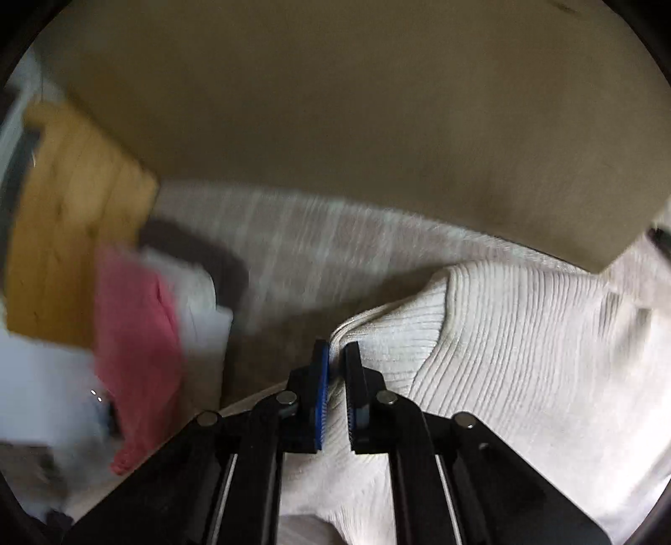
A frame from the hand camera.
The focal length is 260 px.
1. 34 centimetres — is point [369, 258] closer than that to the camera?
yes
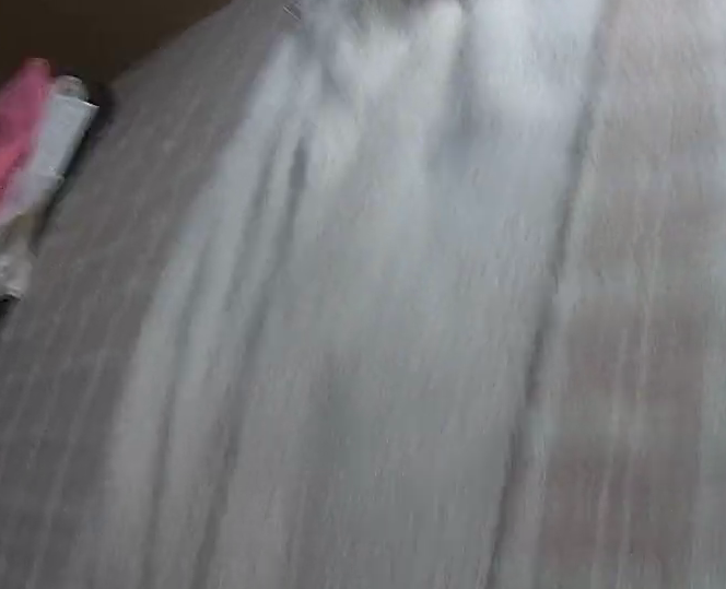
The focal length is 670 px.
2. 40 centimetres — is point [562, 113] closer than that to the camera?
yes
